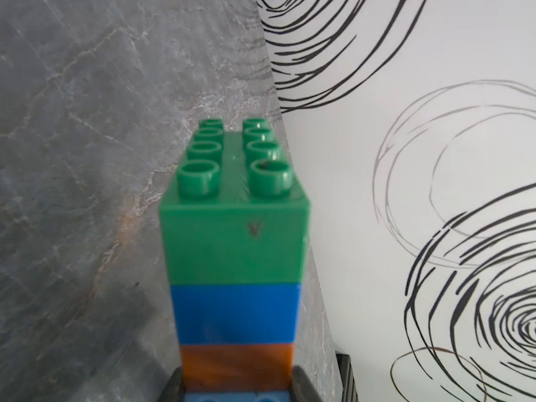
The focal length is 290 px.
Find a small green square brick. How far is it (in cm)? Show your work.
Location: (235, 236)
Edges: (159, 209), (309, 206)
Size in the image = √((309 − 159)² + (209 − 206)²) = 150 px
True size ≈ 3.1 cm
Distance from the camera = focal length × true size / size in the image = 290 × 3.1 / 150 = 6.0 cm
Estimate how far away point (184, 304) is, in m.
0.07
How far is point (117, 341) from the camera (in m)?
0.11
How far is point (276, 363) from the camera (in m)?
0.08
